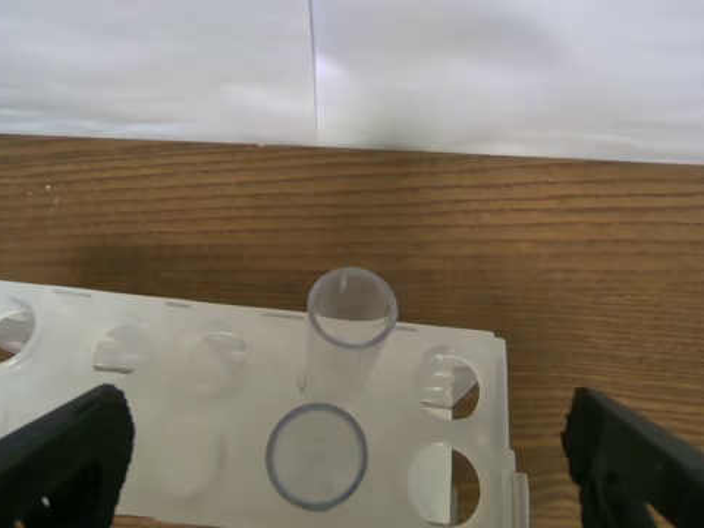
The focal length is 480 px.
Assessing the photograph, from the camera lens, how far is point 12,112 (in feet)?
0.885

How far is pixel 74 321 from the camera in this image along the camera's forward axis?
0.134 m

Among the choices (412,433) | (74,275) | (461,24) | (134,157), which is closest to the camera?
(412,433)

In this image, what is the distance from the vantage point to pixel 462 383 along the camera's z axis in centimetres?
13.0

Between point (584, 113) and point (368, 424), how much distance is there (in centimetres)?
21.2

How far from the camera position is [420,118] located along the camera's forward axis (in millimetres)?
260

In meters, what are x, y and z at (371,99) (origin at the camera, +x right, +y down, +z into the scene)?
(0.010, -0.086, 0.250)

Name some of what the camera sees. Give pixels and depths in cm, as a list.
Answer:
- rack [159, 404]: 12.5 cm

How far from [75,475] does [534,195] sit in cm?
25.4

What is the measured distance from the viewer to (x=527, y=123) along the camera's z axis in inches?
10.25

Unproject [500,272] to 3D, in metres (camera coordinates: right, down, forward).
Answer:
(0.076, 0.004, 0.247)

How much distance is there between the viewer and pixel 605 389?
22.0 cm

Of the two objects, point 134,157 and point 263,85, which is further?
point 134,157

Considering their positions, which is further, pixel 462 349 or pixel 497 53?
pixel 497 53

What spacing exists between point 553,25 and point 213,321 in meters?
0.194

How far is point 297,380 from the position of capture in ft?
0.419

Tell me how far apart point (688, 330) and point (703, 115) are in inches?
4.50

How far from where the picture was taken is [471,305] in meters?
0.238
